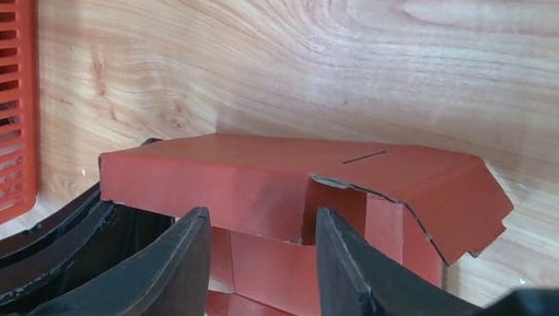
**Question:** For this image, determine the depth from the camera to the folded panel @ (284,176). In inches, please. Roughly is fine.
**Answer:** The depth is 6 in.

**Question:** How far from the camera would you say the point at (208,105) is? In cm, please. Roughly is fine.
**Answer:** About 28 cm from the camera.

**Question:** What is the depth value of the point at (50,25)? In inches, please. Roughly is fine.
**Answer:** I'd estimate 15 in.

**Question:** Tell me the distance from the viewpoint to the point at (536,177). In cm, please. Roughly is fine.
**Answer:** Around 18 cm.

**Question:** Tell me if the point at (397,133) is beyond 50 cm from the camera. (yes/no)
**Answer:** no

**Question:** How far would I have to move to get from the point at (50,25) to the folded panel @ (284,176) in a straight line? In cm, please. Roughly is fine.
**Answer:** 31 cm

